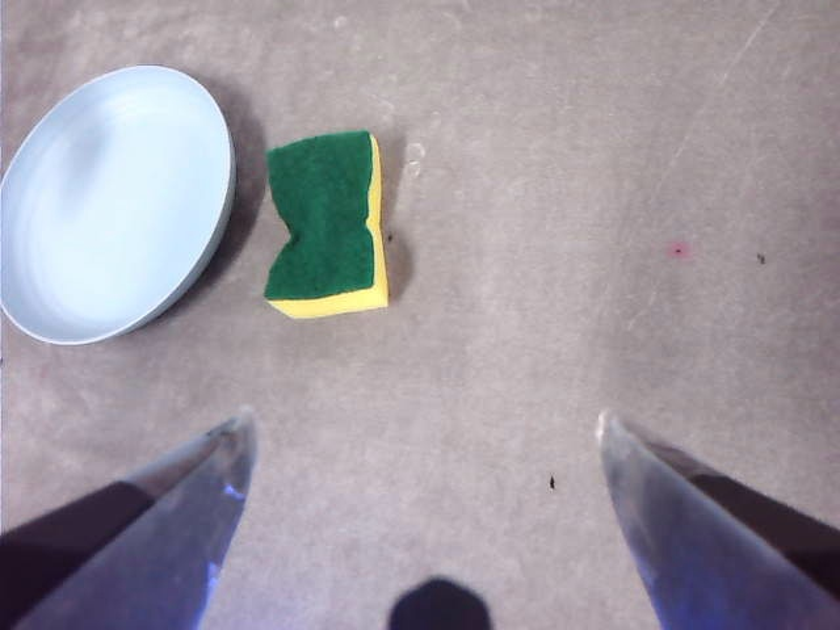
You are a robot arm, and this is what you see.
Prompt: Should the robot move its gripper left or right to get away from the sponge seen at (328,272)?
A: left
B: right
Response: B

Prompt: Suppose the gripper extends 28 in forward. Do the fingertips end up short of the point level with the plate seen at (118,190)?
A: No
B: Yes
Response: A

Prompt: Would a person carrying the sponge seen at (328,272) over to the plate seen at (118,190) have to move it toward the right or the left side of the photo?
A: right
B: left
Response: B

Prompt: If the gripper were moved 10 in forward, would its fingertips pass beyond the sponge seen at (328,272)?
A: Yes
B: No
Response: A

